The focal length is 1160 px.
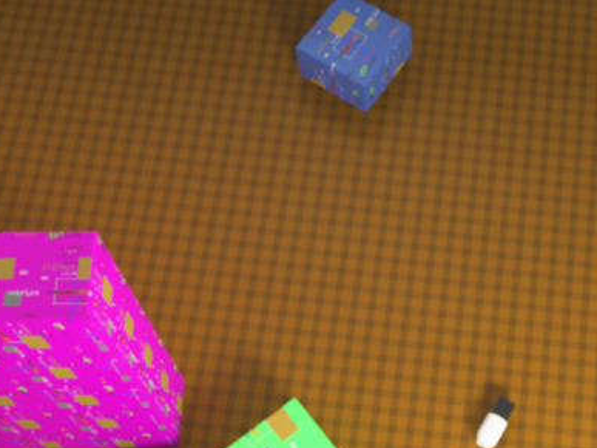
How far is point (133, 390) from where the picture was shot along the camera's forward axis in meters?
0.79

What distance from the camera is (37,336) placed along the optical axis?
2.282ft

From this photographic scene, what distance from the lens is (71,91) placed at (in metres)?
1.07

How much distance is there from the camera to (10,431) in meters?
0.89

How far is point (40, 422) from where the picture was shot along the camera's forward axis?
861 millimetres

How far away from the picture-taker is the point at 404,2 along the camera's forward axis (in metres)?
1.08

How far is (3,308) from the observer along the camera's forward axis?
0.68 meters

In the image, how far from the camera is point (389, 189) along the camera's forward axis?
100.2cm

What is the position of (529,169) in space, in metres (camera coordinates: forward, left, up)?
(0.999, -0.200, 0.048)

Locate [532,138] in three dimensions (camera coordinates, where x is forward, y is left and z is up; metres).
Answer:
(1.011, -0.205, 0.075)
